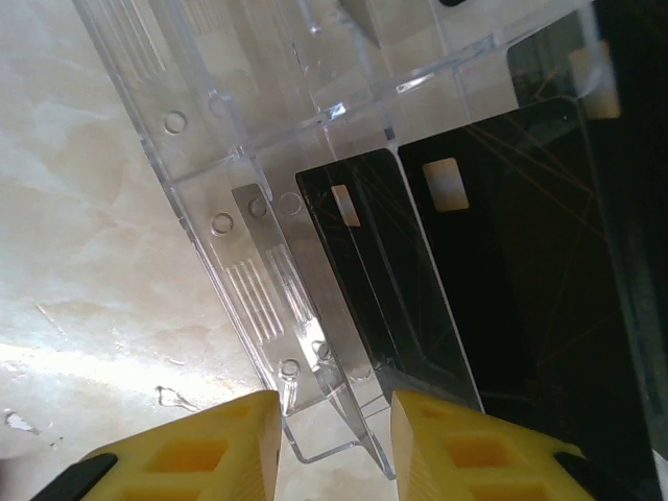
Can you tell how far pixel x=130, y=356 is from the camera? Its depth is about 0.148 meters.
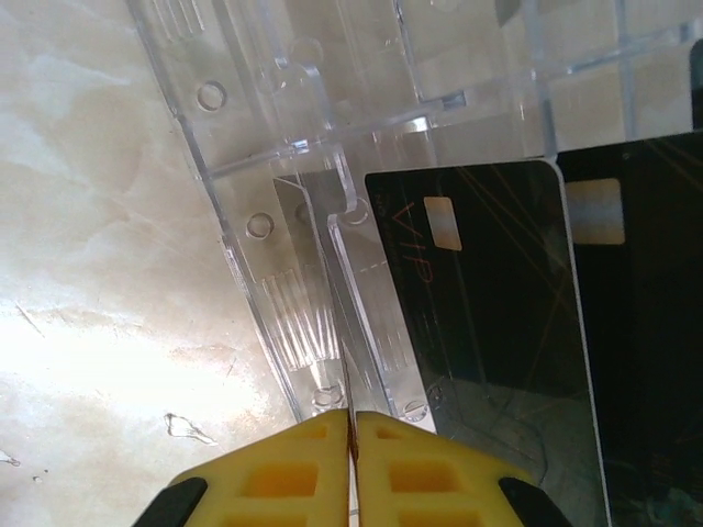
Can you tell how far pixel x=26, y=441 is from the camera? Its depth is about 0.127 meters.
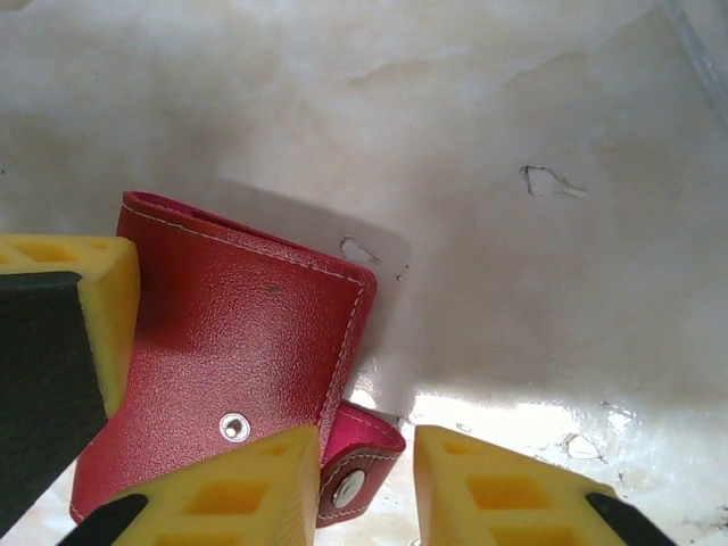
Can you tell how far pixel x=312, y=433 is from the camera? Its depth is about 0.085 meters.
